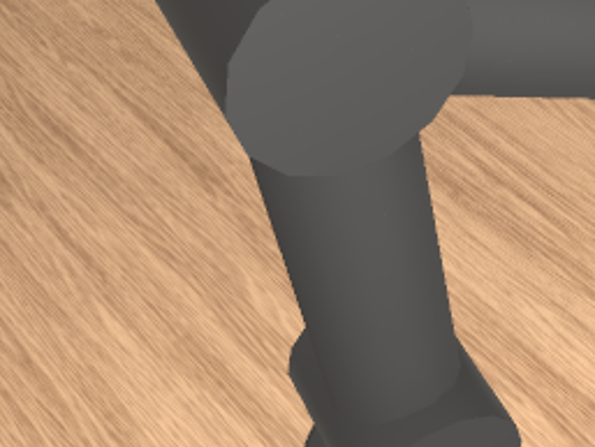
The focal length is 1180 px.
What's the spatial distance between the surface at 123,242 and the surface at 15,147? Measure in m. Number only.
0.173
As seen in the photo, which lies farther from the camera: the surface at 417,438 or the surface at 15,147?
surface at 15,147
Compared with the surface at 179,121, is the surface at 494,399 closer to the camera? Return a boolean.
True
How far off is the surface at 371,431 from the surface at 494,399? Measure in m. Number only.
0.080
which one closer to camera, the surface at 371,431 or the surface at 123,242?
surface at 371,431
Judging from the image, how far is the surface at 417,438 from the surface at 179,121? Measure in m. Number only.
0.520
